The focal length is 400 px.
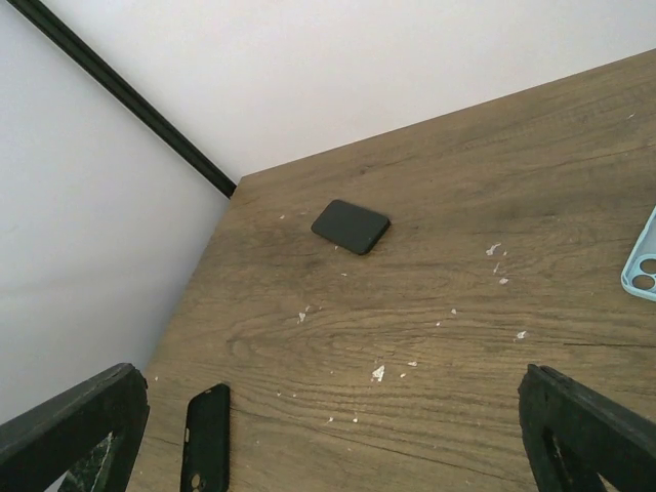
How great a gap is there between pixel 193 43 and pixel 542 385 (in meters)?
0.765

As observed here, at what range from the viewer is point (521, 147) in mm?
535

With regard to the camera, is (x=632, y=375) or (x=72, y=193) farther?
(x=72, y=193)

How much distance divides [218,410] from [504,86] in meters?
0.638

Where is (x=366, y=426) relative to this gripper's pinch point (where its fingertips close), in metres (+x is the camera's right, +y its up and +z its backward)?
(0.043, -0.163, -0.340)

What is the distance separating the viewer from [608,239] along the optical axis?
15.81 inches

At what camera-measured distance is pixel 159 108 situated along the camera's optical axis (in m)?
0.855

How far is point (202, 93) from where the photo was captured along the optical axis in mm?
785

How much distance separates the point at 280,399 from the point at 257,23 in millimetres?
562

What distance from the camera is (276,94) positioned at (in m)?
0.736

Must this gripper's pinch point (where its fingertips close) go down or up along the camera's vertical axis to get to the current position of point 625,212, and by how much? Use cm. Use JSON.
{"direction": "up", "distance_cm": 6.9}

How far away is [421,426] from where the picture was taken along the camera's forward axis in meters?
0.401

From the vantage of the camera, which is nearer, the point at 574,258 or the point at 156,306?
the point at 574,258

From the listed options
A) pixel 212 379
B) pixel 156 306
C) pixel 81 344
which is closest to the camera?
pixel 212 379

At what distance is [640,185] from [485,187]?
0.544 ft

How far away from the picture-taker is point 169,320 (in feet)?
2.604

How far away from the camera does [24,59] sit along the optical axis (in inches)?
27.33

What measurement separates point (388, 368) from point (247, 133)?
23.37 inches

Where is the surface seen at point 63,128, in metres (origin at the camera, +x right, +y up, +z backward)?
(-0.487, 0.217, -0.733)

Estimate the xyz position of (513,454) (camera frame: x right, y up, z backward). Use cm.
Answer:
(16.3, -18.2, -34.4)

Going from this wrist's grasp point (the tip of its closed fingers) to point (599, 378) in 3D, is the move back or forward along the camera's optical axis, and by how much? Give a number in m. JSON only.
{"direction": "forward", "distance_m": 0.245}

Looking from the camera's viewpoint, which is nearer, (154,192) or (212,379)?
(212,379)

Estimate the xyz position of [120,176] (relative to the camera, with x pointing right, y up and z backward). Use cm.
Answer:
(-42.0, 14.1, -81.1)

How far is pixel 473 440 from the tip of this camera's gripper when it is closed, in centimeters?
33.8

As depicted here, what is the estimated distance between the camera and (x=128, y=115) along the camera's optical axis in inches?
32.90

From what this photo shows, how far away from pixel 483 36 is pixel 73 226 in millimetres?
751

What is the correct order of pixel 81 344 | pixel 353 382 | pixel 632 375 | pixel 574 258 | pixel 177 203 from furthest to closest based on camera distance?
pixel 177 203, pixel 81 344, pixel 353 382, pixel 574 258, pixel 632 375
